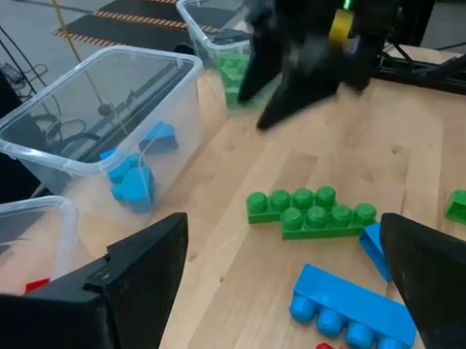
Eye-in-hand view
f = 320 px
Prompt: Should the hand be moved left or right to match up with the blue block @ column 351, row 308?
[1] right
[2] left
Response: [1] right

Prompt: How deep is the blue block @ column 351, row 308 relative to the fingertips, in the gripper's pointing direction?
[1] 17 centimetres
[2] 11 centimetres
[3] 8 centimetres
Response: [1] 17 centimetres

Prompt: which way in the cam pic up or down so the jaws face the blue block @ column 351, row 308
[1] down
[2] up
Response: [1] down

